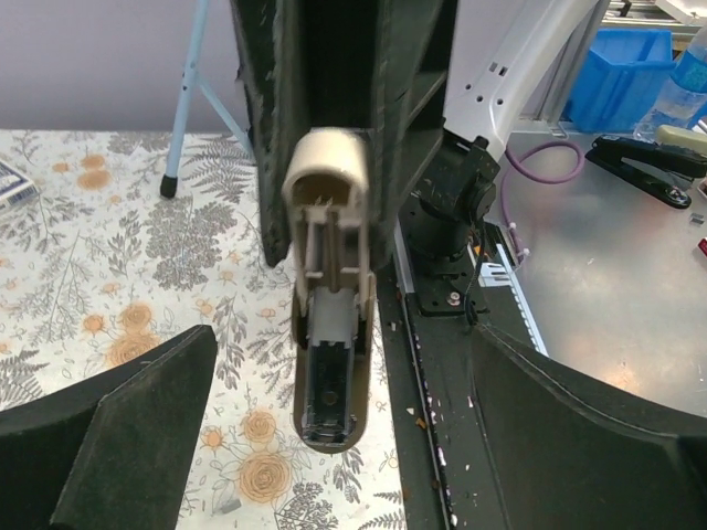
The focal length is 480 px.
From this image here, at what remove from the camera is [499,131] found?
1.411 feet

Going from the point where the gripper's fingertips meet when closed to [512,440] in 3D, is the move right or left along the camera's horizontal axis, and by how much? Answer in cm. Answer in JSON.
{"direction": "right", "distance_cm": 4.1}

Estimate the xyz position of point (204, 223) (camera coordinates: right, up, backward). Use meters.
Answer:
(-0.176, 0.049, -0.563)

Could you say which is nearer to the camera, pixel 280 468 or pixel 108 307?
pixel 280 468

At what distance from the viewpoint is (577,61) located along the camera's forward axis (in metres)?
0.718

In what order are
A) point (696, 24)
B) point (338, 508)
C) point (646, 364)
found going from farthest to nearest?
point (696, 24)
point (646, 364)
point (338, 508)

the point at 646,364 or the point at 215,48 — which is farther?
the point at 215,48

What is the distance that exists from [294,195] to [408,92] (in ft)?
0.131

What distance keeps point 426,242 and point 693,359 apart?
11.61 inches

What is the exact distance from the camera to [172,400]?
0.112 meters

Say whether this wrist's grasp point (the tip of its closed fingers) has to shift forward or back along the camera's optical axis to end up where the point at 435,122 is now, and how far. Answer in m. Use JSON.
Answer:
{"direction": "forward", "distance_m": 0.024}

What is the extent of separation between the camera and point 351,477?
14.81 inches

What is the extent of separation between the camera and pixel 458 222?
488 mm

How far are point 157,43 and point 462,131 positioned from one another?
483 millimetres

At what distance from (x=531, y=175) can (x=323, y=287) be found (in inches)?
21.78

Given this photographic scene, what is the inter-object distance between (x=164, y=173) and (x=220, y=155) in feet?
0.332

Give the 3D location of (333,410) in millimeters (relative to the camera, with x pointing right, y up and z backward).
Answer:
(-7, -49, -159)

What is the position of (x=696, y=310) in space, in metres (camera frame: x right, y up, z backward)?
(0.382, -0.051, -0.524)

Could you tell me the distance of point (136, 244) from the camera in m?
0.532

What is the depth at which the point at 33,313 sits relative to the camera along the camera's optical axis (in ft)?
1.506

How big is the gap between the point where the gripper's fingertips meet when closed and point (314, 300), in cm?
1.3

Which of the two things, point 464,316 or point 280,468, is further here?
point 464,316

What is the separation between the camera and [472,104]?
17.05 inches

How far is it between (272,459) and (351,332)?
27.0cm

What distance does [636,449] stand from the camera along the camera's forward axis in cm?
6.5

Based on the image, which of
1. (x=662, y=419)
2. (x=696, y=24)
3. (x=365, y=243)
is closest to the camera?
(x=662, y=419)

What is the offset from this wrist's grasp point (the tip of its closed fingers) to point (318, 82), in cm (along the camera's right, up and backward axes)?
(-1.0, 8.7, -2.4)
